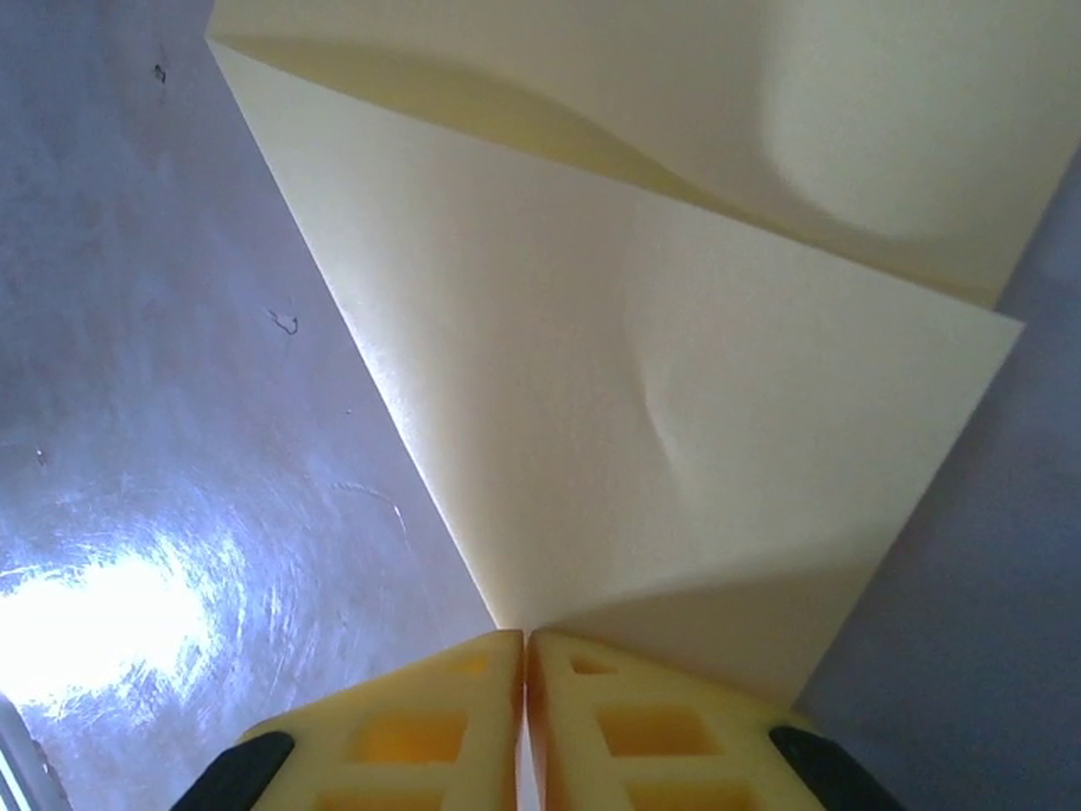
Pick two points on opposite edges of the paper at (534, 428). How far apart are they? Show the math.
Physical span ≈ 5.8 cm
Opposite edges: (480, 588), (618, 184)
Span in pixels = √((618 - 480)² + (588 - 184)²) = 427 px
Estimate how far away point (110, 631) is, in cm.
16.4
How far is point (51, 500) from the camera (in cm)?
17.2
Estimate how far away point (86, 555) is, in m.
0.17
